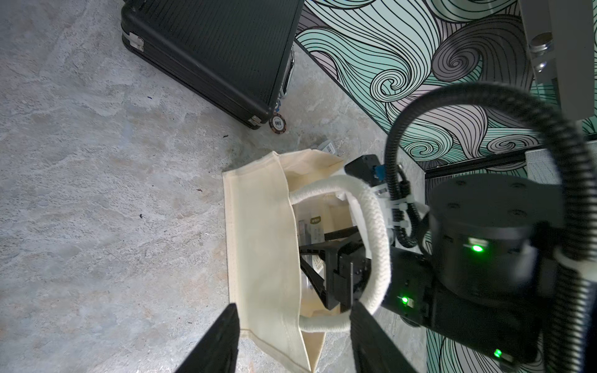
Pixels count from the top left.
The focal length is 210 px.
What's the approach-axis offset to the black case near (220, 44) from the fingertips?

about 0.304 metres

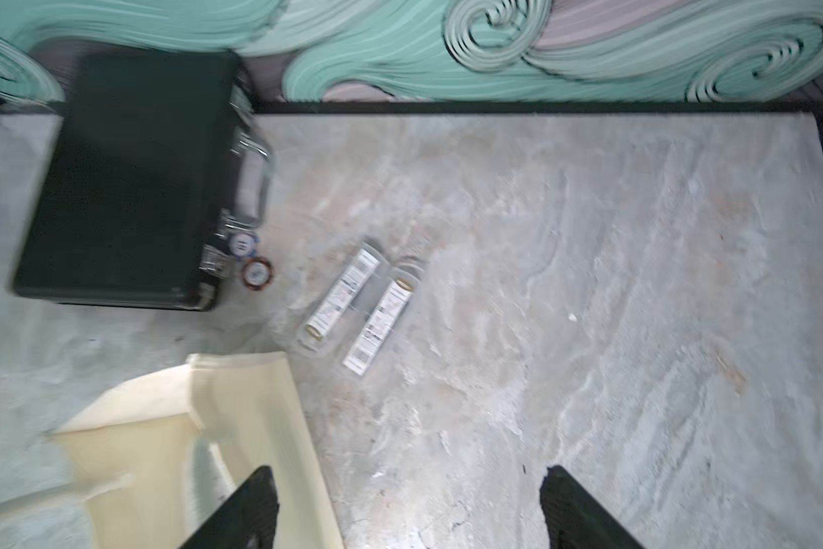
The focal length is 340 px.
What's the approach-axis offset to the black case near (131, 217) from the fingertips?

about 0.303 metres

